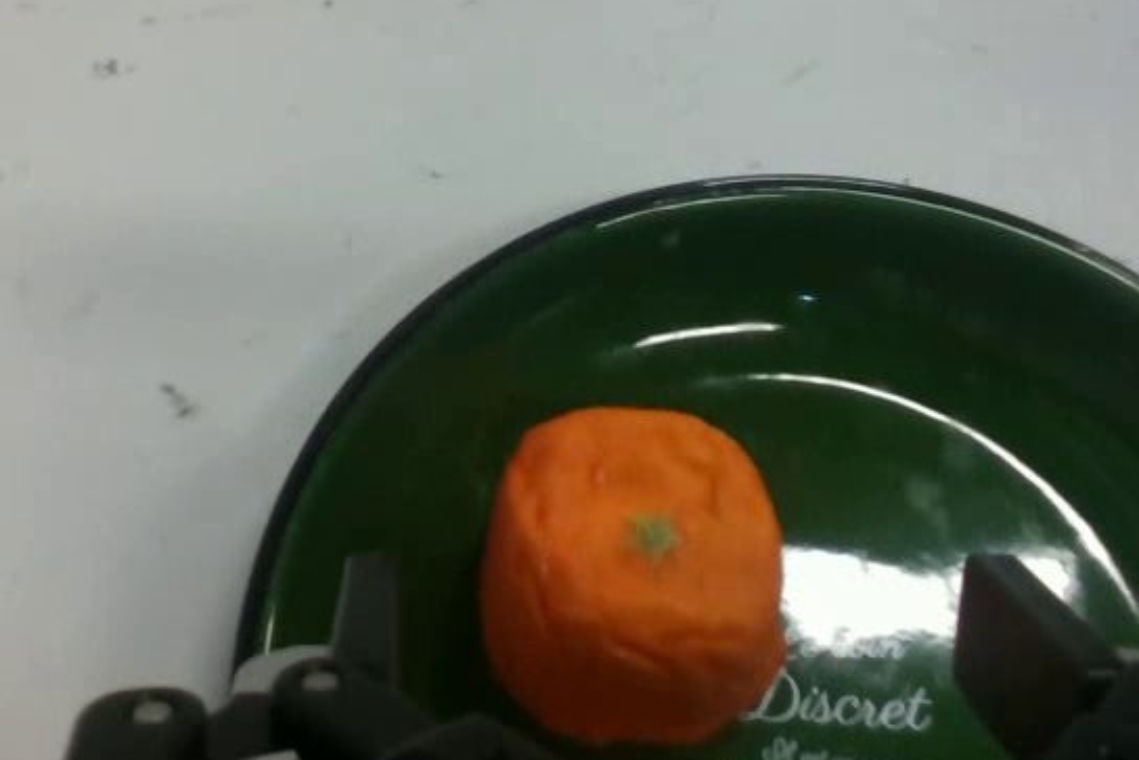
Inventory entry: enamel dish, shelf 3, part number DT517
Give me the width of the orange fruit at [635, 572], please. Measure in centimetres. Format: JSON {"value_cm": 5.6}
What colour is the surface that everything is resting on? White with dark marks
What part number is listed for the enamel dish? The part number listed is DT517.
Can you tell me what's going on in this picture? A gripper is positioned over a round, shiny dish holding something that looks like a wrinkled mandarin, on a scuffed tabletop.
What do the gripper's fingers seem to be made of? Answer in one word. Plastic
